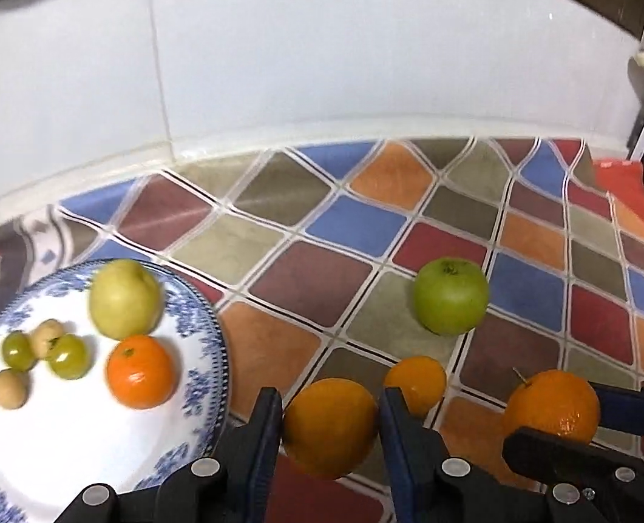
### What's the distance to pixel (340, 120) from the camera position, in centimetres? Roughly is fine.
34

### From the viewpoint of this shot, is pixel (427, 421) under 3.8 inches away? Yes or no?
No

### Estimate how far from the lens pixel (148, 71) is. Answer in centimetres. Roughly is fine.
26

